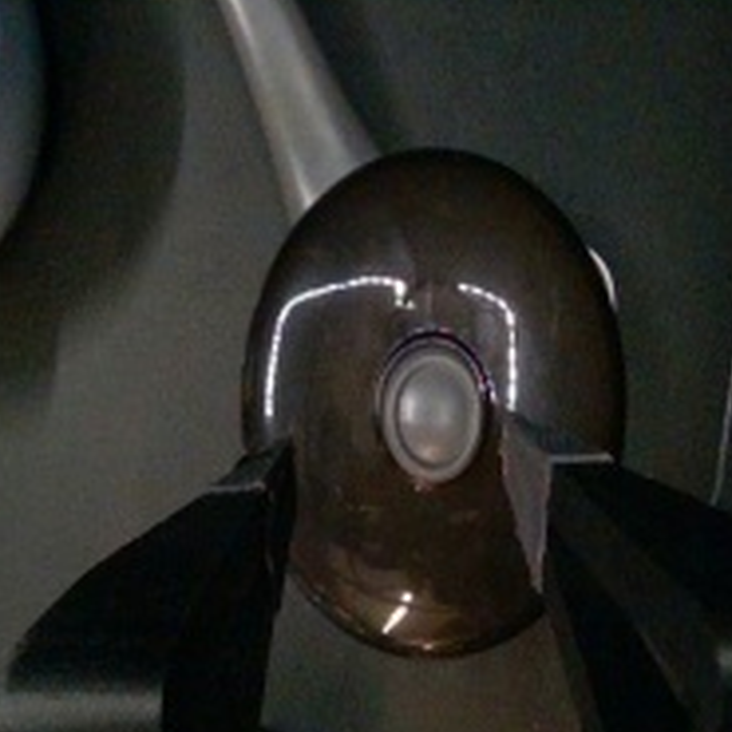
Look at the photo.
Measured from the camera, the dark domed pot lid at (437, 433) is 17.1 cm away.
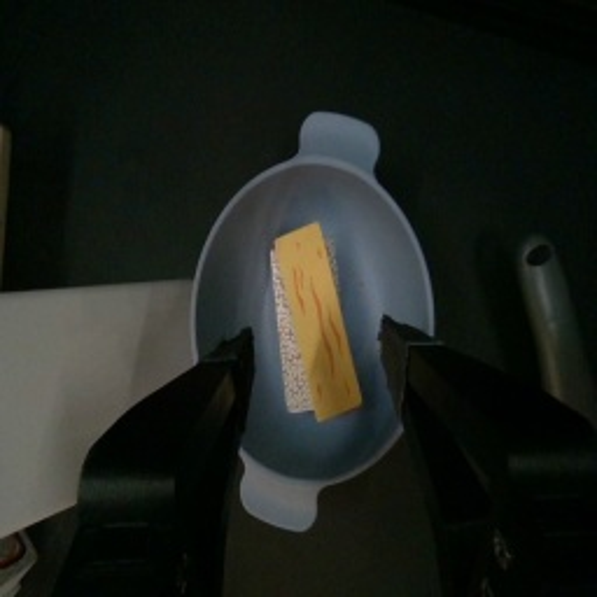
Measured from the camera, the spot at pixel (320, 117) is 19.4 cm away.
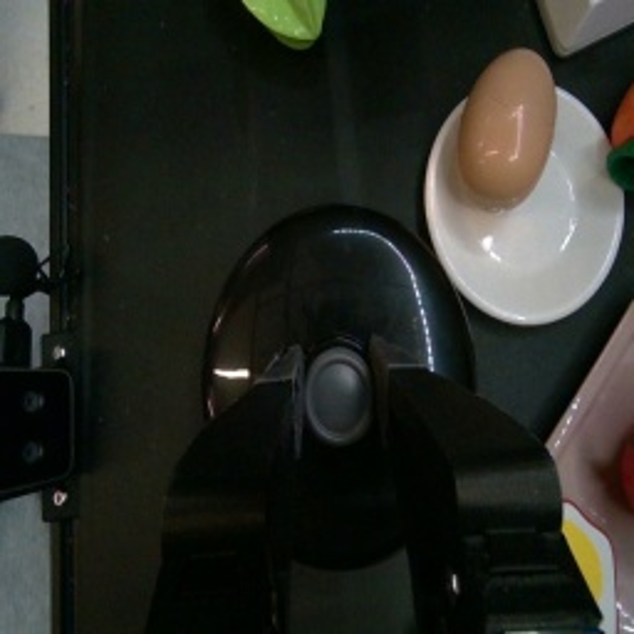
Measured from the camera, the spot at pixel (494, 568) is 6.7 cm away.
